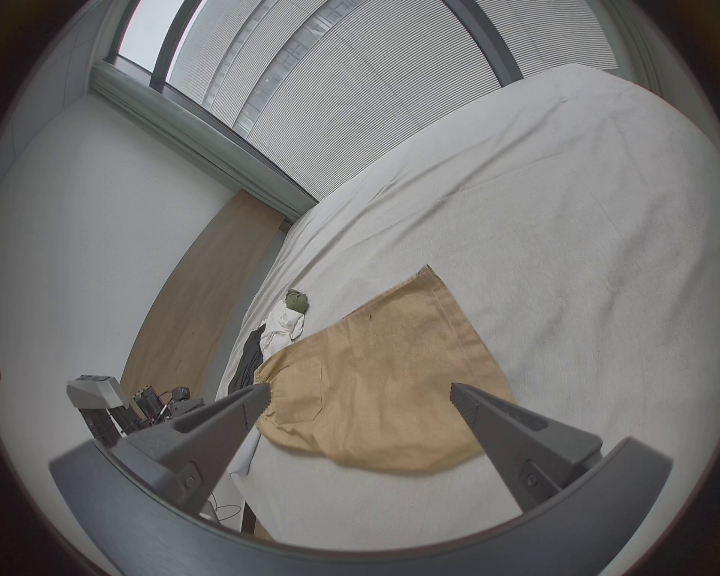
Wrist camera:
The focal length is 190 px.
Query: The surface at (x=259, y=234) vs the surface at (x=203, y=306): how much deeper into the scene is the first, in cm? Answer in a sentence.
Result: The surface at (x=259, y=234) is 33.7 cm farther back.
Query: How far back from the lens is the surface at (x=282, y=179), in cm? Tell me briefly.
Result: Depth: 110.2 cm.
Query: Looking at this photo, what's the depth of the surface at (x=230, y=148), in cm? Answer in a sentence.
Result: That's 89.2 cm.
